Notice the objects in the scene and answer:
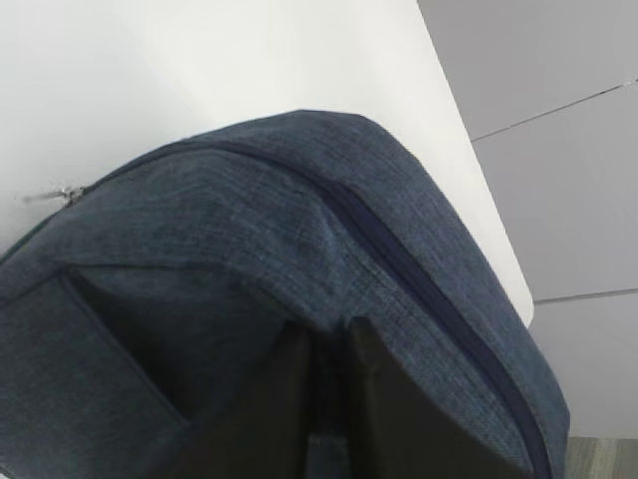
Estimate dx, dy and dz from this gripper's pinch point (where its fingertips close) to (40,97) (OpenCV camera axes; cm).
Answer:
(-14.8, -9.7, 13.7)

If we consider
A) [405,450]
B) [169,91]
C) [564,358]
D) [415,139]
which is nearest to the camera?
[405,450]

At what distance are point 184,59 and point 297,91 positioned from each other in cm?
10.9

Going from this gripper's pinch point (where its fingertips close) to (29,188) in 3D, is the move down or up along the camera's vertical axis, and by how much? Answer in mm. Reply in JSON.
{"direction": "up", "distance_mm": 49}

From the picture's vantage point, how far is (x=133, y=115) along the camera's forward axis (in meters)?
0.296

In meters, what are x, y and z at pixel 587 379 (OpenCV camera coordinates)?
(0.653, 0.380, 1.205)

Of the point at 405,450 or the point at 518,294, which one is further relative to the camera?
the point at 518,294

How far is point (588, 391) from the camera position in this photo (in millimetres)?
1225

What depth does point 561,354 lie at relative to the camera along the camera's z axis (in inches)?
47.19

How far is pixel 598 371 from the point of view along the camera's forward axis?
3.852 ft

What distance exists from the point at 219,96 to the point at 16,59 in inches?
5.06

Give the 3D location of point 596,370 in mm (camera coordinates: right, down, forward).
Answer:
(658, 349, 1175)

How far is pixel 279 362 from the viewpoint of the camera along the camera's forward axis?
0.095 meters

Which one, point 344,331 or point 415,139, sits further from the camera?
point 415,139

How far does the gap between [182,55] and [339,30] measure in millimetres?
203

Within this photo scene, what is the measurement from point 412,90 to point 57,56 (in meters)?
0.401

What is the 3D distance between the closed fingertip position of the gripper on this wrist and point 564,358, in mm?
1266

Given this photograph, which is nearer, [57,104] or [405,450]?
[405,450]

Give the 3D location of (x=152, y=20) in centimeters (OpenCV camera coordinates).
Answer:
(-10.9, -13.2, 32.1)

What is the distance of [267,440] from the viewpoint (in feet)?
0.230

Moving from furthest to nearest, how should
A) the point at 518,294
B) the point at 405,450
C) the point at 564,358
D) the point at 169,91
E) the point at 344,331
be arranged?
the point at 564,358 → the point at 518,294 → the point at 169,91 → the point at 344,331 → the point at 405,450

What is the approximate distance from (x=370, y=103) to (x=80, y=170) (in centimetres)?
31.0

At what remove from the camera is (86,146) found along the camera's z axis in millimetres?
270

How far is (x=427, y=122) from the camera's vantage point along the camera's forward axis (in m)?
0.585

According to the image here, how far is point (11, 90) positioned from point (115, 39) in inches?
2.90

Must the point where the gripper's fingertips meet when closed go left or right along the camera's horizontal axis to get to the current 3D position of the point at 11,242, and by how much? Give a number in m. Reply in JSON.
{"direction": "left", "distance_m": 0.148}

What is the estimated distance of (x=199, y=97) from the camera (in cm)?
33.7
